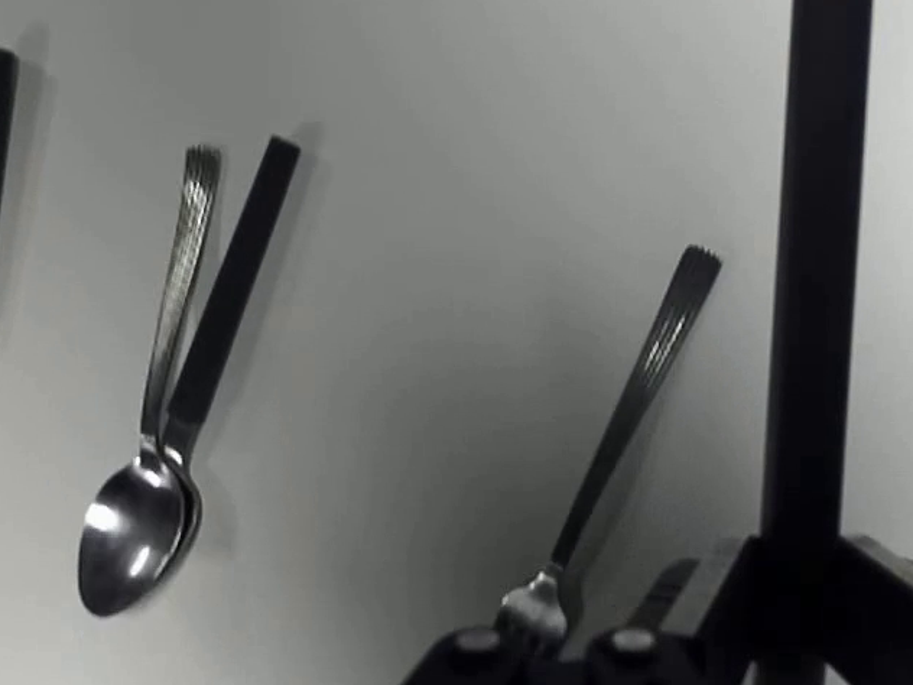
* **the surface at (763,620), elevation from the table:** 0.175 m
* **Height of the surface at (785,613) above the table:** 0.174 m
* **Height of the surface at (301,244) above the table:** 0.000 m
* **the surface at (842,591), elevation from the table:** 0.176 m
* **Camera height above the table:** 0.337 m
